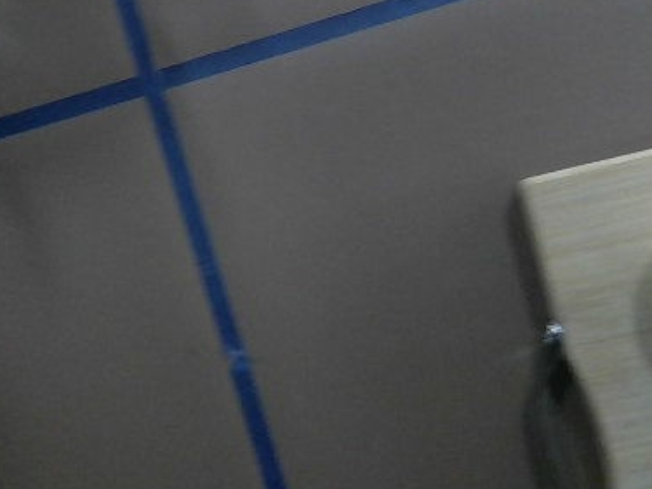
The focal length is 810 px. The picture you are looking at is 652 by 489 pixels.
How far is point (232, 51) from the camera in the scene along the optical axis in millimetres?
370

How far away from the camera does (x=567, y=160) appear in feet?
1.18

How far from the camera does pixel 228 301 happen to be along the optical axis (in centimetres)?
37.9

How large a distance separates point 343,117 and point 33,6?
0.515ft

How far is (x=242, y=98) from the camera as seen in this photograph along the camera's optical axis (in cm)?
37.1

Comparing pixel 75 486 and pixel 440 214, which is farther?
pixel 75 486

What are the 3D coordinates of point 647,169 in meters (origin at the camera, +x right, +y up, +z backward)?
(0.134, 0.031, -0.338)

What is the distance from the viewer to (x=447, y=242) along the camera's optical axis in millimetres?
367

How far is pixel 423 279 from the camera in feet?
1.21

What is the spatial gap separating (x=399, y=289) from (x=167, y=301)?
0.11 meters

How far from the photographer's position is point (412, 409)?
0.37 meters

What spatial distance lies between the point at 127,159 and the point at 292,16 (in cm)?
10.2

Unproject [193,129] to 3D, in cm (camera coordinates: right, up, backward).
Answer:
(-6.2, 5.4, -37.4)

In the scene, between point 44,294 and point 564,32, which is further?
point 44,294

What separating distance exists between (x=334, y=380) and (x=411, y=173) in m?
0.10

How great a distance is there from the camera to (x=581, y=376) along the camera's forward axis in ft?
1.15

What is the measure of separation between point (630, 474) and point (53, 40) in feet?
1.07

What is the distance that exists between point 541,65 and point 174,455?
0.25 meters

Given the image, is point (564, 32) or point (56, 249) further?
point (56, 249)

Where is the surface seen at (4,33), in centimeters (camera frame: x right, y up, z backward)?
(-15.4, 10.0, -37.9)

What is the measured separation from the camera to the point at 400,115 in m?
0.36
